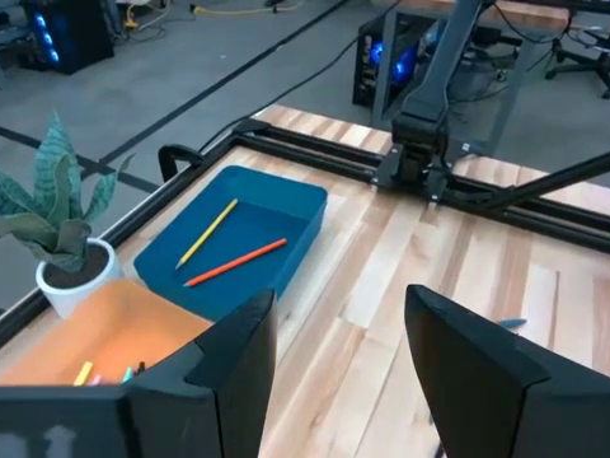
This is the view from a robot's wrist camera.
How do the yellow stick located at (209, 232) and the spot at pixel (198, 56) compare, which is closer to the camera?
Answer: the yellow stick located at (209, 232)
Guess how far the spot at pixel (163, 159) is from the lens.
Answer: approx. 800 mm
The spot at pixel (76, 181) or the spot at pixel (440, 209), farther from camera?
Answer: the spot at pixel (440, 209)
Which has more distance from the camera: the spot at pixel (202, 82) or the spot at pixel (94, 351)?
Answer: the spot at pixel (202, 82)
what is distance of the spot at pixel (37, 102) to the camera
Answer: approx. 2716 mm
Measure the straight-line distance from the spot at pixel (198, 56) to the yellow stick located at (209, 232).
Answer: approx. 3031 mm
